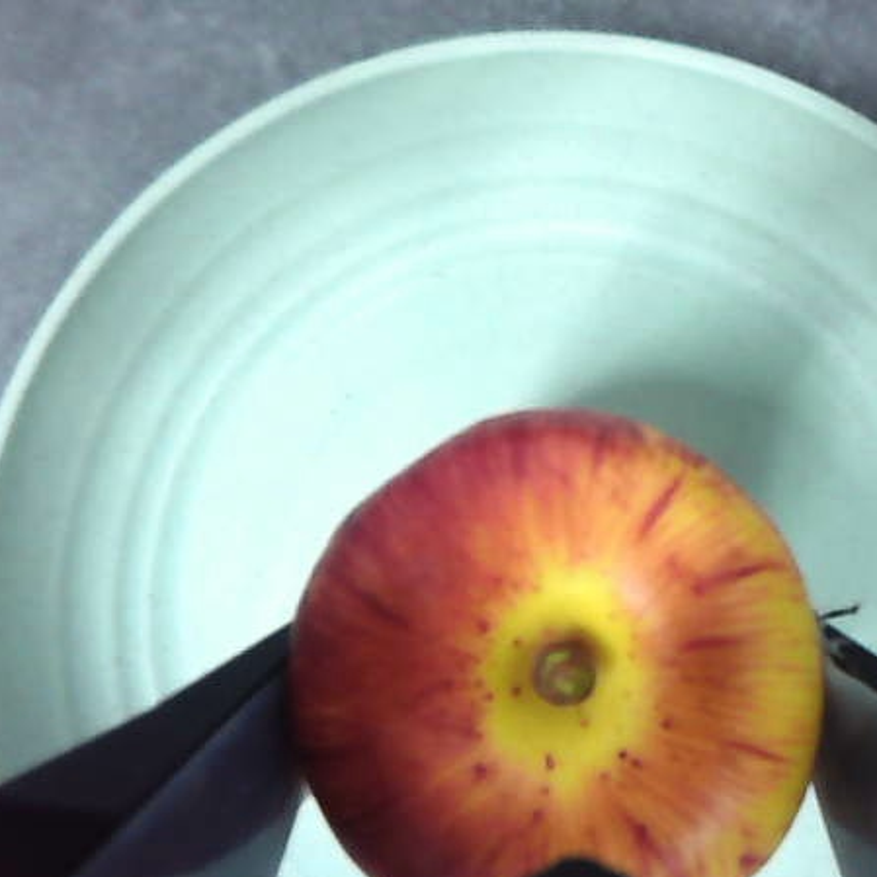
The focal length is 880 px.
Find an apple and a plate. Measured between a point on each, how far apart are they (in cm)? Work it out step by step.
Apple: pixel (555, 659), depth: about 9.7 cm
Plate: pixel (456, 233), depth: about 16.7 cm
Gap across the image: about 6.8 cm
Depth gap = 16.7 - 9.7 = 7.0 cm
Distance = sqrt(gap across the image^2 + depth gap^2) = sqrt(6.8^2 + 7.0^2) = 9.8 cm
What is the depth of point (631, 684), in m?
0.097
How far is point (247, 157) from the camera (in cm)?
15.3
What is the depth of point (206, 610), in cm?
17.1
